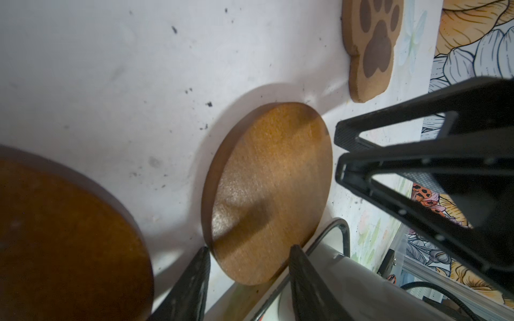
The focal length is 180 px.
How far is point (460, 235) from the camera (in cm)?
7.7
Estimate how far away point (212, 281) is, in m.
0.104
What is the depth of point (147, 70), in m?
0.066
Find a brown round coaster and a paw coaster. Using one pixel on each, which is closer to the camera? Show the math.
Brown round coaster: at (273, 192), depth ~ 10.4 cm
Paw coaster: at (372, 46), depth ~ 16.2 cm
Depths: 10.4 < 16.2
Closer: brown round coaster
